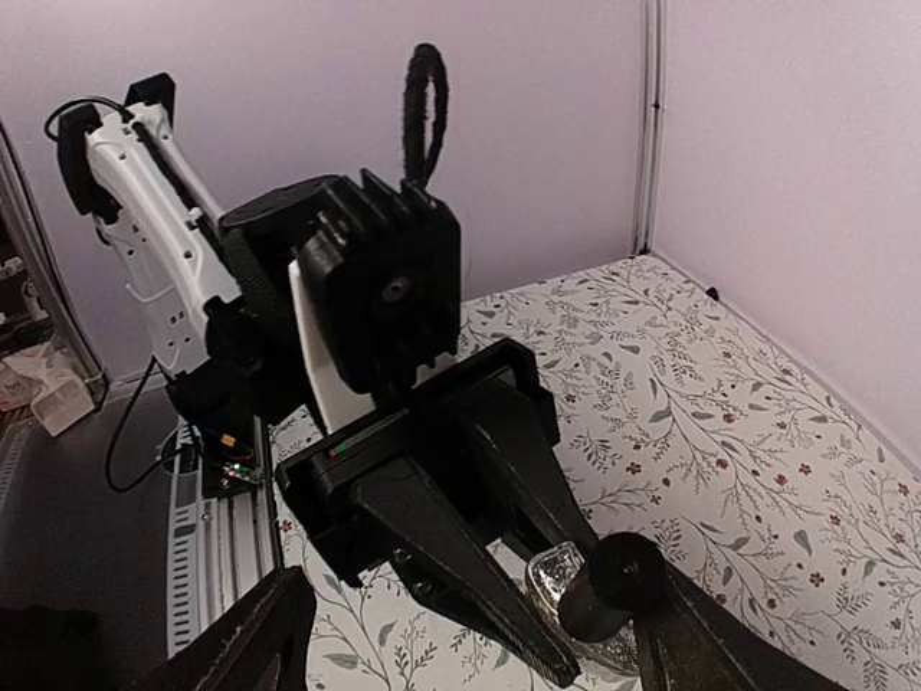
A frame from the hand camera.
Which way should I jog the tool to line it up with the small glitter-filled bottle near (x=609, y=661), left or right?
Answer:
right
